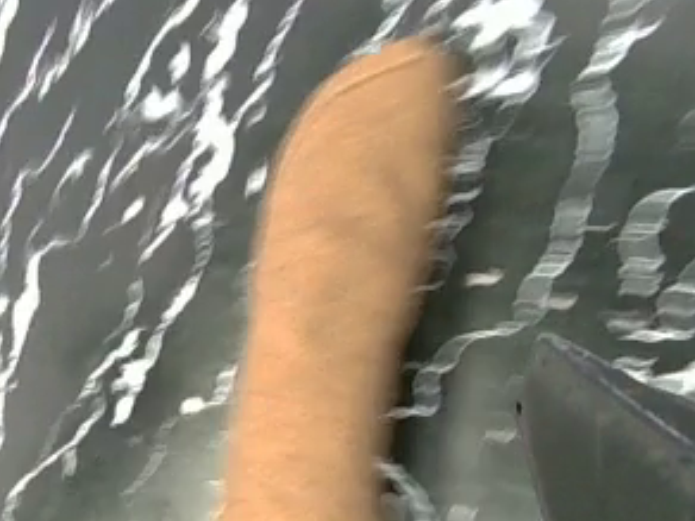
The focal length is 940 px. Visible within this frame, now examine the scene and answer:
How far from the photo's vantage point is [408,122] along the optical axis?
1.025ft

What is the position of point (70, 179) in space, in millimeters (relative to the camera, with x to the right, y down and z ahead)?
(-125, -37, 410)

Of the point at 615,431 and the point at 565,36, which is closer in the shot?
the point at 615,431

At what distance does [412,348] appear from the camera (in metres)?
0.34

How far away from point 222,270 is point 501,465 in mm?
132

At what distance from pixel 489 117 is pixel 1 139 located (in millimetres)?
229

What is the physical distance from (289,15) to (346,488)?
0.20 m

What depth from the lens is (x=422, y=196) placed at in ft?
1.04

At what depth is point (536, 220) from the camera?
0.34m

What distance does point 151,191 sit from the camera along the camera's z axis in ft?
1.29

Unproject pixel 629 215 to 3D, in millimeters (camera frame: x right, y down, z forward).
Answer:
(96, -16, 329)

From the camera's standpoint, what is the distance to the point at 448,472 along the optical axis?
1.094 feet

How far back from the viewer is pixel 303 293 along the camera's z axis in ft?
1.00

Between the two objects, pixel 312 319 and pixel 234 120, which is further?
pixel 234 120

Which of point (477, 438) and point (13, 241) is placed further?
point (13, 241)

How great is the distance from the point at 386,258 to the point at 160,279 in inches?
4.64

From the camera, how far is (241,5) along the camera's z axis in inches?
15.55

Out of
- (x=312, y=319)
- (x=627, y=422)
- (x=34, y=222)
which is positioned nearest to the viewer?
(x=627, y=422)

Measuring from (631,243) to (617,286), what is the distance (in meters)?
0.01

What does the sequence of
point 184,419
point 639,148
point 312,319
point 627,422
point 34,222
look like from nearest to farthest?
1. point 627,422
2. point 312,319
3. point 639,148
4. point 184,419
5. point 34,222

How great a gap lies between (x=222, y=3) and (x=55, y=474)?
0.21 metres

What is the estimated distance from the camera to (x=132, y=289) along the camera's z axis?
389 mm

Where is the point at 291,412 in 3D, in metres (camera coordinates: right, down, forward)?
(-0.018, 0.048, 0.299)
